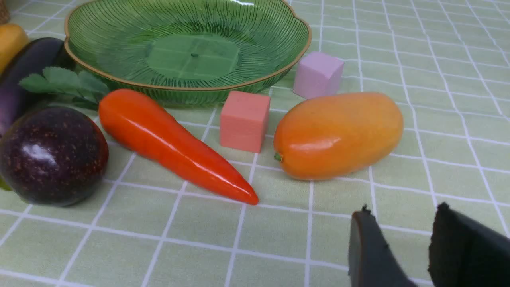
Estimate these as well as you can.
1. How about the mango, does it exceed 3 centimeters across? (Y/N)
Y
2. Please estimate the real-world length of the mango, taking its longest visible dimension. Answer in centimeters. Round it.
close to 10 centimeters
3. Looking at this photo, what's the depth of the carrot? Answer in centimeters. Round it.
Estimated at 26 centimeters.
